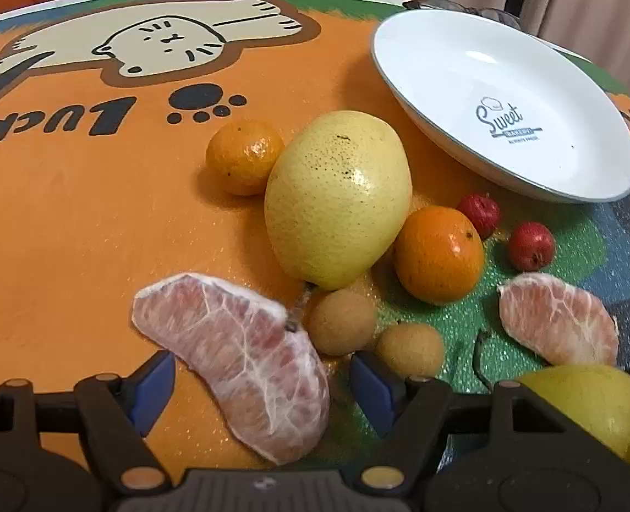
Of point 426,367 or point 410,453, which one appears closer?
point 410,453

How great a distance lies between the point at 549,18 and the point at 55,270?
5.682ft

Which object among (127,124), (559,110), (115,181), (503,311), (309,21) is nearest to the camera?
(503,311)

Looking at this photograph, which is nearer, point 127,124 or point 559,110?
point 127,124

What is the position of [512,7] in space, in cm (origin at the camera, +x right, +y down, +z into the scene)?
(81.9, -97.4, 126.9)

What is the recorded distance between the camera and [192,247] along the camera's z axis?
0.629ft

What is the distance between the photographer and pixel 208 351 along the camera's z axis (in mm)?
152

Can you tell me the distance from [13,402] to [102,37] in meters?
0.360

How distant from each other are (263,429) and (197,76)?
9.54 inches

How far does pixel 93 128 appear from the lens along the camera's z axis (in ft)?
0.771

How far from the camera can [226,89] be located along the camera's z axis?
0.261m

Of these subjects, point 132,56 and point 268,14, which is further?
point 268,14

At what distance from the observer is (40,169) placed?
0.701ft

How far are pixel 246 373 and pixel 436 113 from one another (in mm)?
202

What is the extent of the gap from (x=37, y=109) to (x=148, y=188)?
14.7 cm

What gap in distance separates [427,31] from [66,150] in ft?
0.904

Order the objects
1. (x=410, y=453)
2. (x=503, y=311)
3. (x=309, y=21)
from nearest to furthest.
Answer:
(x=410, y=453)
(x=503, y=311)
(x=309, y=21)

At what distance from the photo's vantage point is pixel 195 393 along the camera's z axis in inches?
6.10

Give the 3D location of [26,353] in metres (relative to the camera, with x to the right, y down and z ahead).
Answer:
(-0.133, 0.046, 0.153)

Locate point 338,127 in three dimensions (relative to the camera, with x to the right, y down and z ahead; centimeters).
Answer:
(1.0, -5.1, 15.8)

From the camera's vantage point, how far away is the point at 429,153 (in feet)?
0.793

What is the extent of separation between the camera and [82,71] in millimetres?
274

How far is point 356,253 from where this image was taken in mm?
155
